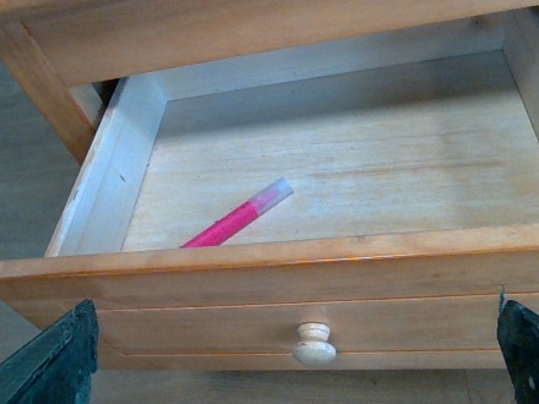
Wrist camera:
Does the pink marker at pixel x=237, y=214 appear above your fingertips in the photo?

Yes.

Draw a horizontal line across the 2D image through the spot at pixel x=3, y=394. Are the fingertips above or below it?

Above.

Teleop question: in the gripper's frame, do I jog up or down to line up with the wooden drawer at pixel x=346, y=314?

Down.

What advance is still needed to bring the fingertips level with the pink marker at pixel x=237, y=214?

About 10.3 inches.

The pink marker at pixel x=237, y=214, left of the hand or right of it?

Left.

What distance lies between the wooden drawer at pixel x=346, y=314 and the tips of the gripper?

About 7.1 inches.

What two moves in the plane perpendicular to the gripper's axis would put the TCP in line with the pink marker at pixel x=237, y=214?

Left by 0.7 inches and down by 5.3 inches.

